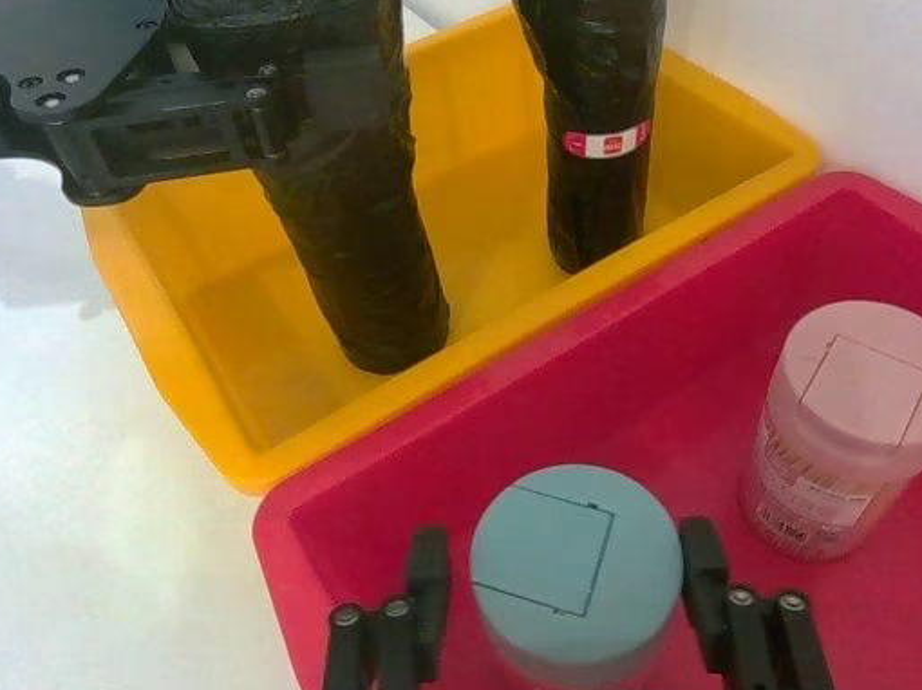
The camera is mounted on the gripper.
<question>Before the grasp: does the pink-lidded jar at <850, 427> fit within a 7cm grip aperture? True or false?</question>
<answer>true</answer>
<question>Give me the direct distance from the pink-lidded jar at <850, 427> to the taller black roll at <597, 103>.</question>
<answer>14.2cm</answer>
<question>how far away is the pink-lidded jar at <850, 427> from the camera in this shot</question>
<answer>18.1cm</answer>
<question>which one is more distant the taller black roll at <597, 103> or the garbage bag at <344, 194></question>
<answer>the taller black roll</answer>
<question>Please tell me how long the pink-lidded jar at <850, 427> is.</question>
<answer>8.5cm</answer>
